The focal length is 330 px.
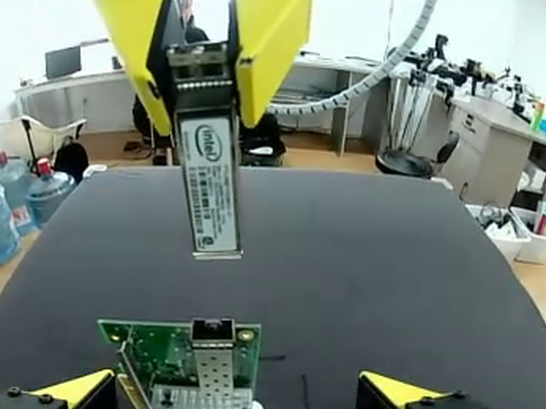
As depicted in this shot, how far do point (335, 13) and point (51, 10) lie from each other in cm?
250.8

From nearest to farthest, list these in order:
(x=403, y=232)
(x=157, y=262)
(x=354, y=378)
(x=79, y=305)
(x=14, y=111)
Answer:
(x=354, y=378) → (x=79, y=305) → (x=157, y=262) → (x=403, y=232) → (x=14, y=111)

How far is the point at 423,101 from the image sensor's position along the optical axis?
2110 millimetres

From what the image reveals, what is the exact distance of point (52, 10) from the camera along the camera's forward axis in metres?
2.18

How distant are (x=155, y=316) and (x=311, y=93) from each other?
103.44 inches

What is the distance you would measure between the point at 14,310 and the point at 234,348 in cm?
31.5

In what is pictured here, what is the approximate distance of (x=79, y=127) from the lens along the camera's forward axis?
1.81m

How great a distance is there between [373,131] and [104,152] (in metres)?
2.32

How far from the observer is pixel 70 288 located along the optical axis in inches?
12.25

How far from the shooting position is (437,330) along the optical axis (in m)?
0.30

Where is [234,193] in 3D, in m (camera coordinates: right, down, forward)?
(-0.011, -0.003, 0.098)

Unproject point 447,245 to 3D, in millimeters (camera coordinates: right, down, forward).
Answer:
(255, 50, 433)

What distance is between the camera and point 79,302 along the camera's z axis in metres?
0.30

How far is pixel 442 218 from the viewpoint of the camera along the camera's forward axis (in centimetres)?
49.6

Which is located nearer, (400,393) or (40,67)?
(400,393)

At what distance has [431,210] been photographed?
0.51 meters

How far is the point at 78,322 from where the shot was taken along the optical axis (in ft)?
0.90

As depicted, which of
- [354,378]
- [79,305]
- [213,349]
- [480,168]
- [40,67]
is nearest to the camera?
[213,349]

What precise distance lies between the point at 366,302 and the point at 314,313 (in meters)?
0.06

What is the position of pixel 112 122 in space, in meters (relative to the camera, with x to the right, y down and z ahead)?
(-1.500, -0.837, 2.868)

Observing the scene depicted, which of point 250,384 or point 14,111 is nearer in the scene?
point 250,384

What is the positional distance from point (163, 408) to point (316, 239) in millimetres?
306
